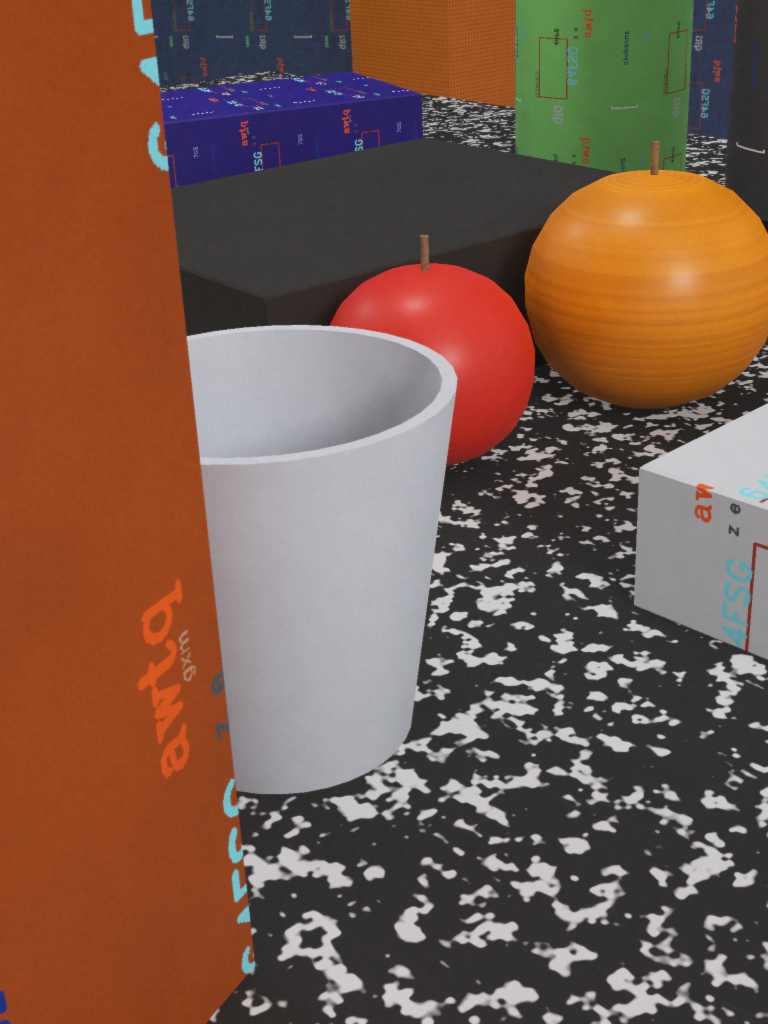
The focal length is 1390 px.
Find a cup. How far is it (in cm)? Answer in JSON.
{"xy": [319, 539], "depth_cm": 25.2}
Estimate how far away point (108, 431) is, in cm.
18.0
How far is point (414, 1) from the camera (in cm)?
318.6
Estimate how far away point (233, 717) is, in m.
0.28
